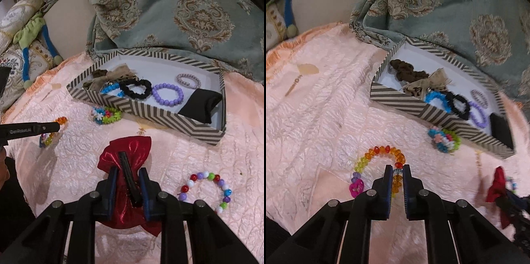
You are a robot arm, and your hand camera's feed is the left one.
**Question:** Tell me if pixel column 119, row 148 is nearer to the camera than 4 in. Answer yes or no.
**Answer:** no

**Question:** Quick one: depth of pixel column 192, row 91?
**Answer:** 9.3 in

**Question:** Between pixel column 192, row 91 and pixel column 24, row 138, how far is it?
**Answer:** 15.9 in

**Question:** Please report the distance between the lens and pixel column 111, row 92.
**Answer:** 10.5 in

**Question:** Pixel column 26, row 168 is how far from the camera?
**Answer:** 6.7 in

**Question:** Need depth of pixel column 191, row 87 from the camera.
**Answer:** 9.4 in

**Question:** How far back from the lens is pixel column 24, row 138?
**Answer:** 8.5 in

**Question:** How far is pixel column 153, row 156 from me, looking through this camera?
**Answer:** 6.4 in

